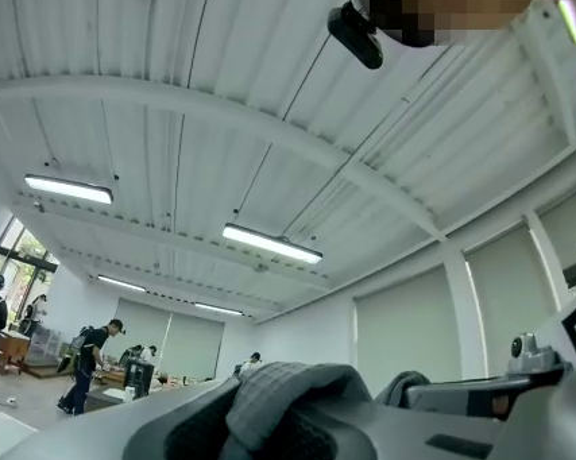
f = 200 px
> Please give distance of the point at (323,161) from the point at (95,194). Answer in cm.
215
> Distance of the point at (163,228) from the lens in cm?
252
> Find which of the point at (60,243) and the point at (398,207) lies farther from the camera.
point at (60,243)
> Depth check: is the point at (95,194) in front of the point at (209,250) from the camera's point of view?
yes
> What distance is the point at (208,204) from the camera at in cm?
221
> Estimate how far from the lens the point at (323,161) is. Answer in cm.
160
